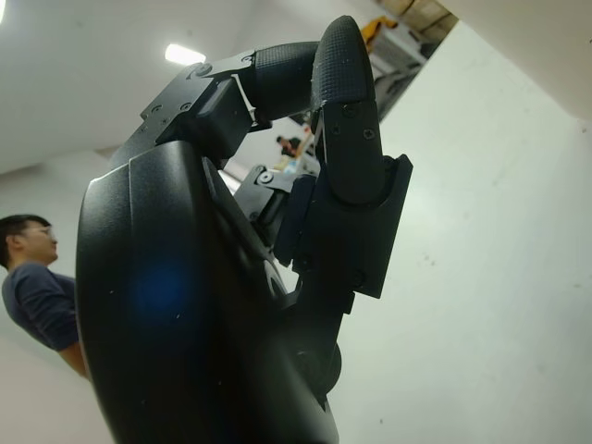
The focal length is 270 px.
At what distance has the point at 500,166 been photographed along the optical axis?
211 millimetres

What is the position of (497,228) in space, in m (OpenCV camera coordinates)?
(0.140, 0.009, 0.184)

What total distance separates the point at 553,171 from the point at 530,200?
2.2 centimetres

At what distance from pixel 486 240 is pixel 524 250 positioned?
0.097 ft

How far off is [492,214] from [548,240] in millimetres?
49

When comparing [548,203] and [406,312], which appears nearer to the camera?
[548,203]

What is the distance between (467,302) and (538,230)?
58mm

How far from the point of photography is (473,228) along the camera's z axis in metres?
0.204

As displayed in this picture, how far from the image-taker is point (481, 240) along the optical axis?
19.1cm

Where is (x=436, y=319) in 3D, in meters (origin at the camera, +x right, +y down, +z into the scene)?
(0.102, 0.073, 0.190)

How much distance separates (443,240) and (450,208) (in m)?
0.033

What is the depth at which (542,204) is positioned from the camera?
0.162m

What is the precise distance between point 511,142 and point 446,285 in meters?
0.124

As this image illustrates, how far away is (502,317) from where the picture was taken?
0.489ft

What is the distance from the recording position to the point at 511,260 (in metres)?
0.162

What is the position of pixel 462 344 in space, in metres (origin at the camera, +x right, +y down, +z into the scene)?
(0.103, 0.077, 0.162)

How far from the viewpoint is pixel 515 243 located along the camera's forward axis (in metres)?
0.165

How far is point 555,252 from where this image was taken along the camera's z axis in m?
0.142

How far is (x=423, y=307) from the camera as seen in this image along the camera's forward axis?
0.678 ft
